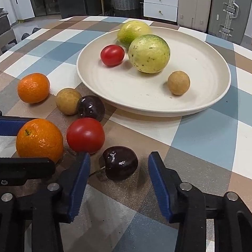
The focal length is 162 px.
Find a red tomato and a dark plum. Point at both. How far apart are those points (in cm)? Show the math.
Red tomato: at (86, 135), depth ≈ 13.0 cm
Dark plum: at (120, 166), depth ≈ 12.2 cm
Difference across the image ≈ 3.6 cm
Depth difference = 13.0 − 12.2 = 0.8 cm
Distance = √(difference across the image² + depth difference²) = √(3.6² + 0.8²) = 3.7 cm
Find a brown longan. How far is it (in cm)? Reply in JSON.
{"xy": [68, 100], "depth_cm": 16.8}
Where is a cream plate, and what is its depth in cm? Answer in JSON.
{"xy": [211, 92], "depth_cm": 18.2}
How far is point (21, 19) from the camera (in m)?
2.701
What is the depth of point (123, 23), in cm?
37.1
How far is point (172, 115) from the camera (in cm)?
14.8
